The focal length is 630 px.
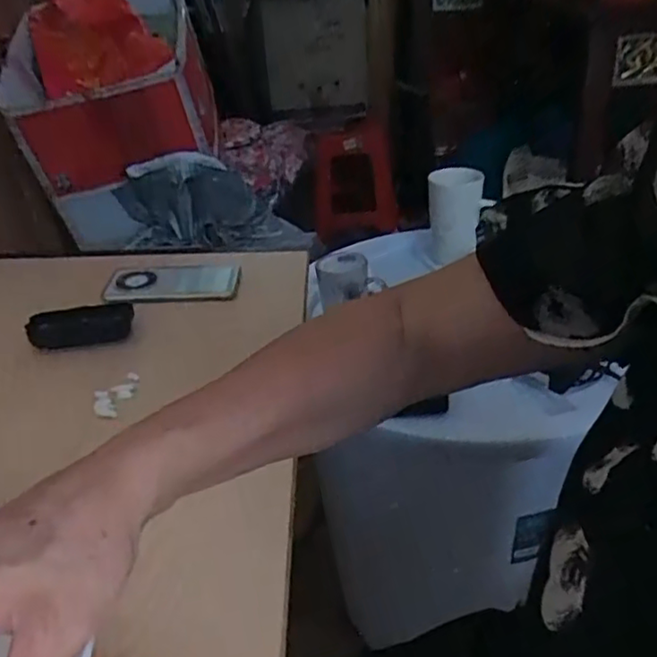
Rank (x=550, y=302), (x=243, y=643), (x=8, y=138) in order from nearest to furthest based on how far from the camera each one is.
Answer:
(x=550, y=302) < (x=243, y=643) < (x=8, y=138)

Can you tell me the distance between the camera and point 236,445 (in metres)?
0.323

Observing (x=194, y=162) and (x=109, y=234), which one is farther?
(x=109, y=234)

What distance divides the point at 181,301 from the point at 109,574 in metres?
0.542

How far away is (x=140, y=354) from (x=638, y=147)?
0.611 meters

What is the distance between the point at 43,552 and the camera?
0.779 ft

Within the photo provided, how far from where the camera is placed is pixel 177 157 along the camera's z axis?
1333 mm

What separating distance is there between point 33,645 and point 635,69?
192.5 centimetres

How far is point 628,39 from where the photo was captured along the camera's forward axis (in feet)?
5.541

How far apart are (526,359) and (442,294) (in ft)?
0.216

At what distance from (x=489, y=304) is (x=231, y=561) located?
247mm

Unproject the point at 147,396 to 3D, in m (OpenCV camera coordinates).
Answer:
(-0.232, 0.086, 0.804)

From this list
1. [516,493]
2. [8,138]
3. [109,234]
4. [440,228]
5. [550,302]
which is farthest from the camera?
[109,234]

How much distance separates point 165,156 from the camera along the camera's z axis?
1.326 metres

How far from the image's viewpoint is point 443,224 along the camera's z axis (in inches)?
39.63

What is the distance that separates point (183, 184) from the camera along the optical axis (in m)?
1.381

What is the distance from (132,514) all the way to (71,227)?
130.4cm

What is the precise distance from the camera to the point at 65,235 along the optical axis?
56.90 inches

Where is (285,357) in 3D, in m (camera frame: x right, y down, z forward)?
(-0.025, 0.017, 0.368)

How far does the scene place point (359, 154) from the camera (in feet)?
7.825

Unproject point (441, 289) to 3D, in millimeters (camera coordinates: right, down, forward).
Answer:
(73, -25, 403)

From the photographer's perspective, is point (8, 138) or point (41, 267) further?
point (8, 138)

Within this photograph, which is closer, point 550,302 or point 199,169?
point 550,302
